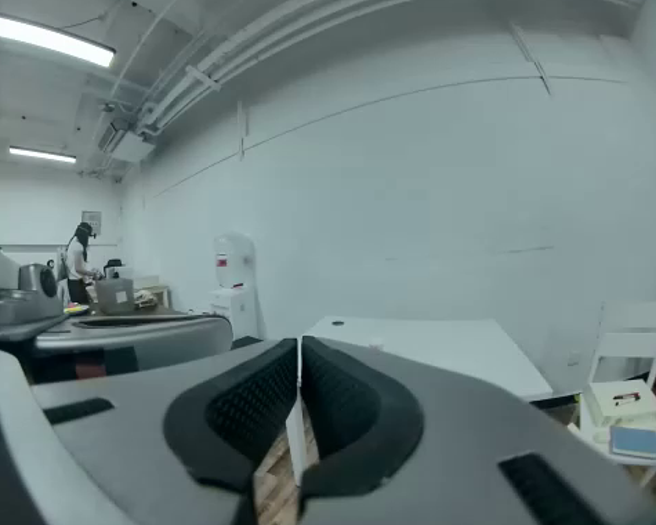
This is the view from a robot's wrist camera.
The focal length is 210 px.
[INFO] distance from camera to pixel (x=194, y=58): 1.293 meters
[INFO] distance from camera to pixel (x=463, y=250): 1.142 meters
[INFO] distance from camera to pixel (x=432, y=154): 1.135 meters
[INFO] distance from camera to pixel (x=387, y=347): 0.851 meters
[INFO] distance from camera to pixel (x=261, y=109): 1.592 meters
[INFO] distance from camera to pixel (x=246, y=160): 1.700 meters
